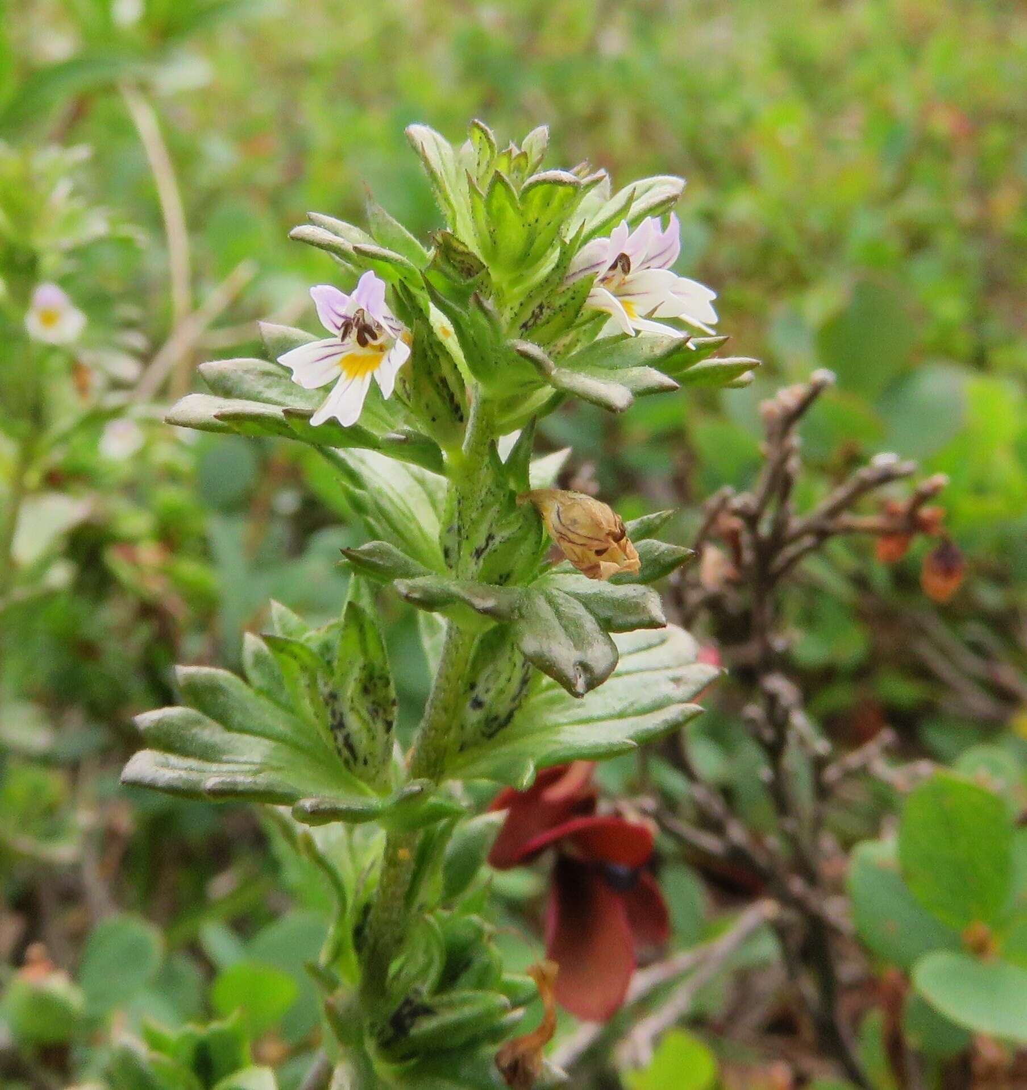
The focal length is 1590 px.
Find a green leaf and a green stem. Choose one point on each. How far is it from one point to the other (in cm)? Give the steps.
Green leaf: pixel (598, 714), depth ≈ 8.0 cm
Green stem: pixel (435, 714), depth ≈ 8.1 cm
Offset across the image ≈ 0.8 cm
Depth offset = 8.1 - 8.0 = 0.1 cm
Distance = √(offset across the image² + depth offset²) = √(0.8² + 0.1²) = 0.8 cm
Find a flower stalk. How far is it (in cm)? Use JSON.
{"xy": [455, 567], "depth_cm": 7.9}
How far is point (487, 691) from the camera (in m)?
0.081
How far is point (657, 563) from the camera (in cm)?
7.7
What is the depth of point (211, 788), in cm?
7.3
